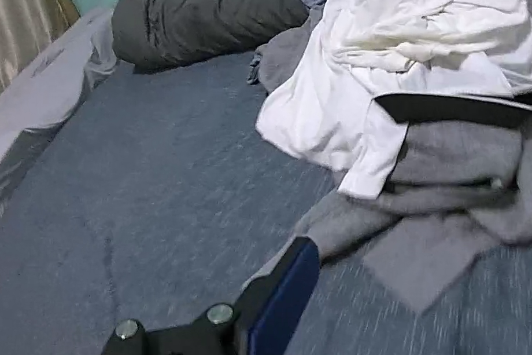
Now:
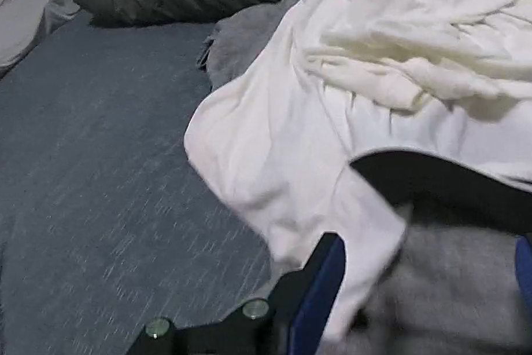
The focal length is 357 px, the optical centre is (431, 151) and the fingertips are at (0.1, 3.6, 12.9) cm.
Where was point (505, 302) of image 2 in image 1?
[469, 157]
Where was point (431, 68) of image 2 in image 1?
[411, 46]
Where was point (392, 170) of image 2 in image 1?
[395, 103]
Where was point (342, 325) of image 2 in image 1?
[378, 189]
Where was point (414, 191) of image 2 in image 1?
[411, 109]
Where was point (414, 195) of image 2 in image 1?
[411, 111]
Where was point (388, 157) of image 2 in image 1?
[391, 97]
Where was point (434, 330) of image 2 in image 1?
[433, 182]
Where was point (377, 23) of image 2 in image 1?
[376, 28]
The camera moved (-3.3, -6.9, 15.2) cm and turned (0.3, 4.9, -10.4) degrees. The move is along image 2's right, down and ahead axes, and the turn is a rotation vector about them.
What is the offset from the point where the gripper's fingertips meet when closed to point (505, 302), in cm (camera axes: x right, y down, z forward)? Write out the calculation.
Match in image 1: (469, 157)
Lens distortion: too large to triangulate
Estimated depth ~ 17.7 cm
Right of the camera ~ 3.9 cm
Down from the camera ~ 8.1 cm
Offset = (right, down, depth) - fingertips = (3.9, 8.1, 17.7) - (0.1, 3.6, 12.9) = (3.8, 4.5, 4.8) cm
Is that point where the fingertips would close? no
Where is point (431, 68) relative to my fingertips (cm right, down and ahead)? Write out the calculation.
Match in image 1: (411, 46)
Lens distortion: small
Corrected for the turn = (411, 46) rotated by (-0.3, -4.9, 10.4) degrees = (400, 43)
Parallax in x = 400 - 431 = -31 px
Pixels from centre = 400 - 431 = -31 px
Depth = (focal length * move right - pixels from centre * move ahead) / parallax = (357 * (-3.3) - (-31) * 15.2) / (-31) = (-1178.1 - (-471.2)) / (-31) = -706.9 / (-31) = 22.8 cm
Right of the camera = (x - centre x) * depth / focal length = (431 - 431) * 22.8 / 357 = 0.0 cm
Down from the camera = (y - centre y) * depth / focal length = (68 - 151) * 22.8 / 357 = -5.3 cm
Offset = (right, down, depth) - fingertips = (0.0, -5.3, 22.8) - (0.1, 3.6, 12.9) = (-0.1, -8.9, 9.9) cm
Is that point where the fingertips would close? no
